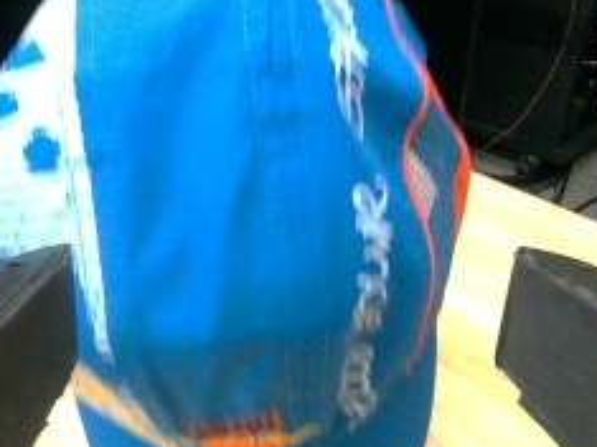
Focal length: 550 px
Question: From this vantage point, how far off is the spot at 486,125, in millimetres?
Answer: 1563 millimetres

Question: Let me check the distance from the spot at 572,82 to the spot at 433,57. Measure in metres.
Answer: 0.338 metres

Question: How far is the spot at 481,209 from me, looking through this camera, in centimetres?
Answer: 49.9 centimetres

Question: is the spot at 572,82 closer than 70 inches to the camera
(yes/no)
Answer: yes

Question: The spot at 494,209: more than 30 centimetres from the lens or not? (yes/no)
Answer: yes

